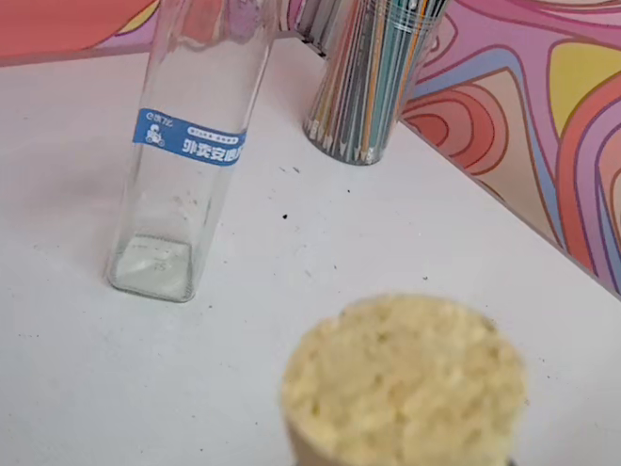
1. narrower than 19 cm, the pencil cup?
Yes.
2. Now determine: the bottle at pixel (218, 20) or the pencil cup, which is farther from the camera?
The pencil cup.
3. Need the pencil cup's length. (in centimetres) A rough figure will do.
15 cm.
